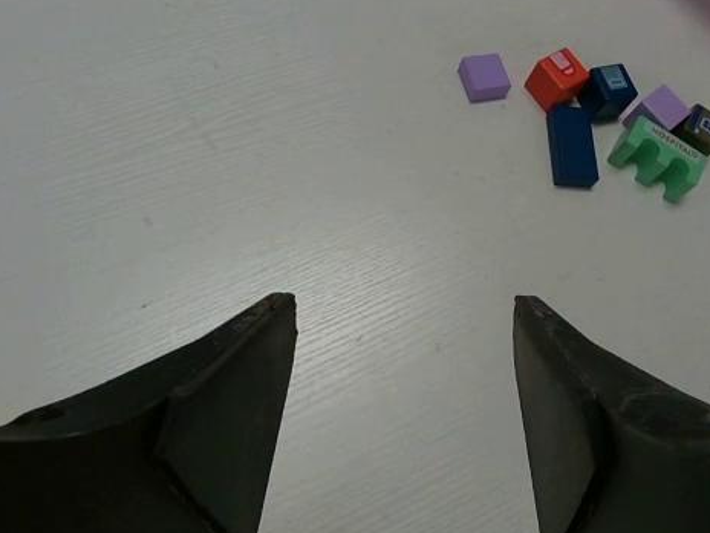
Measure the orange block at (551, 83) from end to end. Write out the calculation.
Physical span ≈ 4.1 cm
Edges: (534, 99), (578, 60)
Span in pixels = √((578 - 534)² + (99 - 60)²) = 59 px
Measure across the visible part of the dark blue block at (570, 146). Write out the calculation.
Physical span ≈ 3.2 cm
Edges: (549, 149), (592, 144)
Span in pixels = √((592 - 549)² + (149 - 144)²) = 43 px
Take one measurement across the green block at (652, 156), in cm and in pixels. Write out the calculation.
Physical span ≈ 6.3 cm
Edges: (621, 136), (696, 185)
Span in pixels = √((696 - 621)² + (185 - 136)²) = 90 px
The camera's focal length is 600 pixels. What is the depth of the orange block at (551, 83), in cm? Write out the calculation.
Depth = focal length × physical span / span in pixels = 600 × 4.1 / 59 = 41.7 cm
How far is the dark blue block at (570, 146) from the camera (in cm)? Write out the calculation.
Depth = focal length × physical span / span in pixels = 600 × 3.2 / 43 = 44.7 cm
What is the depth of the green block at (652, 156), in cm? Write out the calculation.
Depth = focal length × physical span / span in pixels = 600 × 6.3 / 90 = 42.0 cm
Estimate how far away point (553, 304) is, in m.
0.397
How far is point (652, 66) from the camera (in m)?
0.495
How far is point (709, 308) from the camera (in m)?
0.422
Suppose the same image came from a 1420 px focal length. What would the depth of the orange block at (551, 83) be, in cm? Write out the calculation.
Depth = focal length × physical span / span in pixels = 1420 × 4.1 / 59 = 98.7 cm
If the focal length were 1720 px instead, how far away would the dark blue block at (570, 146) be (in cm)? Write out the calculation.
Depth = focal length × physical span / span in pixels = 1720 × 3.2 / 43 = 128.0 cm
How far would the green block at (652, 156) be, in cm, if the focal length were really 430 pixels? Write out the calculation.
Depth = focal length × physical span / span in pixels = 430 × 6.3 / 90 = 30.1 cm
